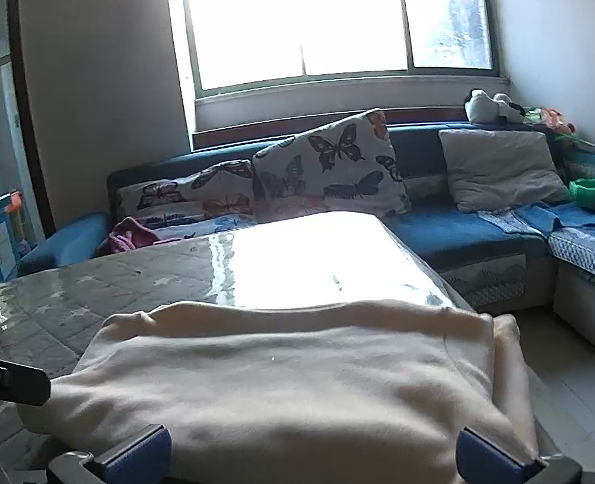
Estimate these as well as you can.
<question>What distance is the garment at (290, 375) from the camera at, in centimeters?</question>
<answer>approx. 23.2 centimeters</answer>
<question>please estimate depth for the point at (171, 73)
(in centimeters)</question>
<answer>approx. 192.2 centimeters</answer>
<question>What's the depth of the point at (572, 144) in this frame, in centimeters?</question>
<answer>approx. 190.7 centimeters</answer>
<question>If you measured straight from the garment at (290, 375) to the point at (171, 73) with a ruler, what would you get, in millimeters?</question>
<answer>approx. 1998 millimeters</answer>
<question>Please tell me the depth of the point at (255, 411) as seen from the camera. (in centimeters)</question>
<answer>approx. 19.7 centimeters</answer>
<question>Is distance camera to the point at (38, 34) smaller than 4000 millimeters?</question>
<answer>yes</answer>
